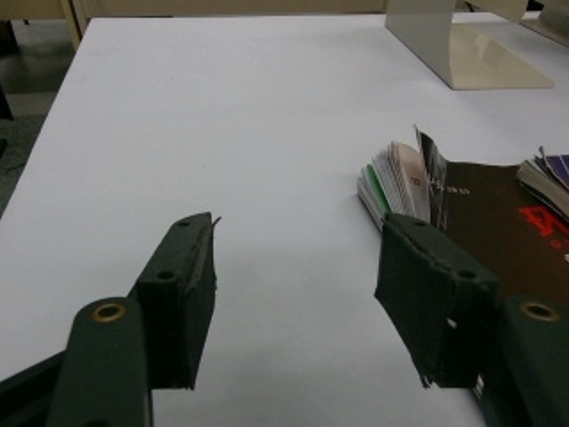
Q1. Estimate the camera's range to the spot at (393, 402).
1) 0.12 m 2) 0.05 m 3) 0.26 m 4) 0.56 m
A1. 1) 0.12 m

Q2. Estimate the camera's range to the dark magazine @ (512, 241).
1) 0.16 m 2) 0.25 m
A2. 1) 0.16 m

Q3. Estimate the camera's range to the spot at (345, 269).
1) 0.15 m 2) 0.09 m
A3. 1) 0.15 m

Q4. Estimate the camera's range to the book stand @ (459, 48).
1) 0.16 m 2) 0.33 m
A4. 2) 0.33 m

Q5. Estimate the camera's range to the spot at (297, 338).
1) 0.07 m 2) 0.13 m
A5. 2) 0.13 m

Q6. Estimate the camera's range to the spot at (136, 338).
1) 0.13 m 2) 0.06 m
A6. 2) 0.06 m

